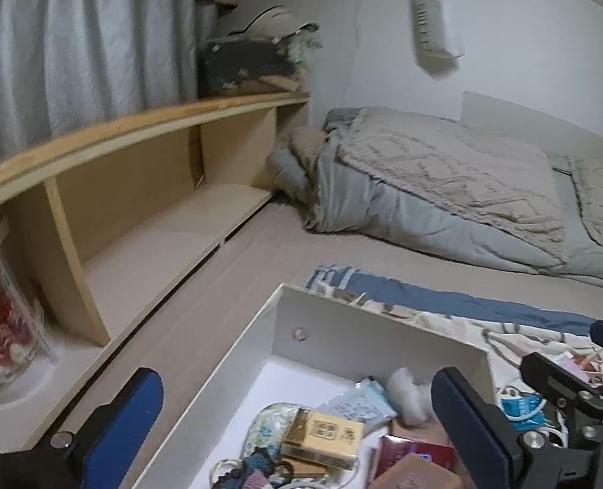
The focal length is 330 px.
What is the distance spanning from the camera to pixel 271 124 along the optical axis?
34.51 inches

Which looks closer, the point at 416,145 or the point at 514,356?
the point at 514,356

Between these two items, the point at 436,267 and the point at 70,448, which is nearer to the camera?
the point at 70,448

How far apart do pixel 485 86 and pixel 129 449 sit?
1278 millimetres

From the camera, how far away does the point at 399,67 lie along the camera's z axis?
998 millimetres

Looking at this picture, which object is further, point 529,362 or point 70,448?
point 529,362

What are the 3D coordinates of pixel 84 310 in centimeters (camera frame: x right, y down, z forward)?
(-28.5, 8.0, 35.1)

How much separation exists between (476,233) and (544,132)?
2.089ft

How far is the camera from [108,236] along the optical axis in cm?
64.8

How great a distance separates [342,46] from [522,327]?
3.463 ft

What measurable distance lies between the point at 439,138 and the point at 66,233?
91.2cm

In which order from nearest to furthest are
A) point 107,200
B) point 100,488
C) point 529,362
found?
1. point 100,488
2. point 529,362
3. point 107,200

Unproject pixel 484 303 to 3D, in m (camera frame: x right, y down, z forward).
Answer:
(0.346, 0.103, 0.534)

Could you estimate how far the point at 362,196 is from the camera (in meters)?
0.752

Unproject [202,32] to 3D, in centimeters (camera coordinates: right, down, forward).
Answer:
(-34.2, -76.7, 93.9)

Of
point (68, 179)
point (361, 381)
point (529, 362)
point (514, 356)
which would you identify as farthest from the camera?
point (68, 179)

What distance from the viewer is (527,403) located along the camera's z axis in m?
0.329

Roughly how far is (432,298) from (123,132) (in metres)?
0.564

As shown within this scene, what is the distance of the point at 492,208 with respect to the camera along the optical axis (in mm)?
732

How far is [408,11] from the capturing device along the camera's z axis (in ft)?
2.906

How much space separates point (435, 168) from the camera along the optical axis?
76.3cm

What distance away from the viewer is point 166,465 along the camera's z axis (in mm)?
185

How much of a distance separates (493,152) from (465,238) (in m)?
0.345
